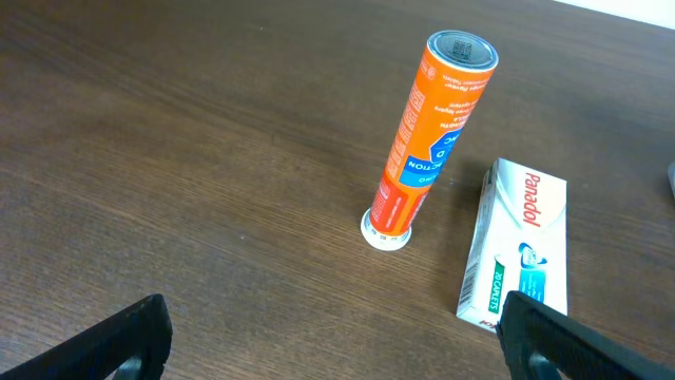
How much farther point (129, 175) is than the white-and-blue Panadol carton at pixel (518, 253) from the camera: 3.7 centimetres.
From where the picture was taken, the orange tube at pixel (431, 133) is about 14.9 centimetres away.
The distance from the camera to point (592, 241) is 25.2 centimetres.
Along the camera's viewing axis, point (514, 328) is 8.9 centimetres out.
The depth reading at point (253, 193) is 24.7 centimetres.
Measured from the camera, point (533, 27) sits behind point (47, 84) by 15.0 centimetres.
